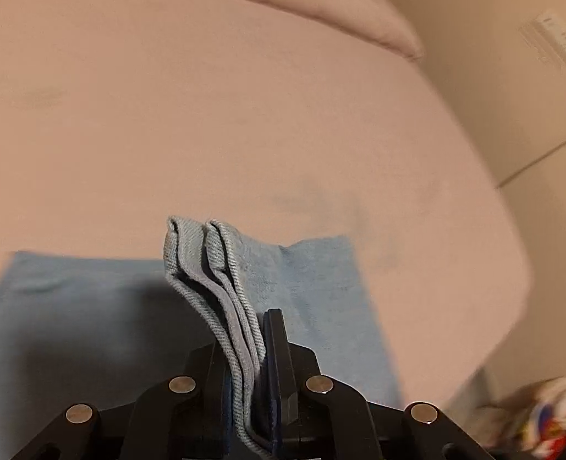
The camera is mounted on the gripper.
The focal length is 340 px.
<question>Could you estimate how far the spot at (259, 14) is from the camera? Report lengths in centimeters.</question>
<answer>47.1 centimeters or so.</answer>
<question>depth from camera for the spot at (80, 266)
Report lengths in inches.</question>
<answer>Approximately 7.4 inches.</answer>
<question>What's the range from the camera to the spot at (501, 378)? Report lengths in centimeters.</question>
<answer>109.3 centimeters, roughly.</answer>
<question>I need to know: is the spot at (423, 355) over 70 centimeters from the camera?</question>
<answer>No.</answer>
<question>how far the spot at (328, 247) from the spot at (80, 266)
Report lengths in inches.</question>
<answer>They're about 7.7 inches apart.</answer>
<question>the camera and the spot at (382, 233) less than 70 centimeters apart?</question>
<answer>Yes.</answer>
